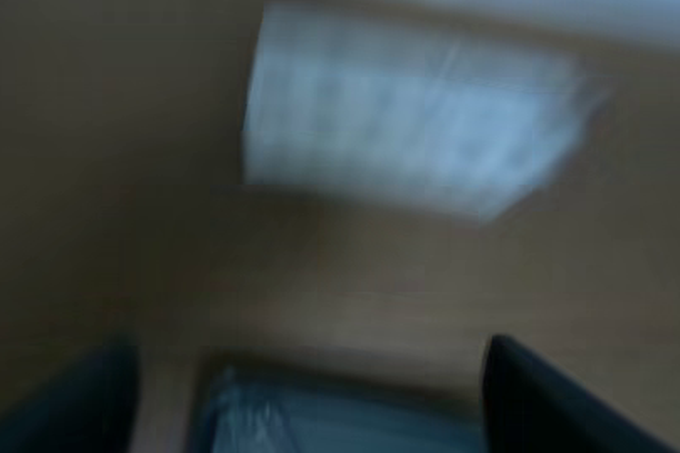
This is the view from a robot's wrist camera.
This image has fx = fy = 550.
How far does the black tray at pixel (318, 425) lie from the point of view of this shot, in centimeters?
It's about 33.7 cm away.
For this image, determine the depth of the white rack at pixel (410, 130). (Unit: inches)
Close to 16.5 in.
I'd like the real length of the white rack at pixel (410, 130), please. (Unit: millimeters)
It's 263 mm long.
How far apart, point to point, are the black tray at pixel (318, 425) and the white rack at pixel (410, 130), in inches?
That's roughly 8.6 in.
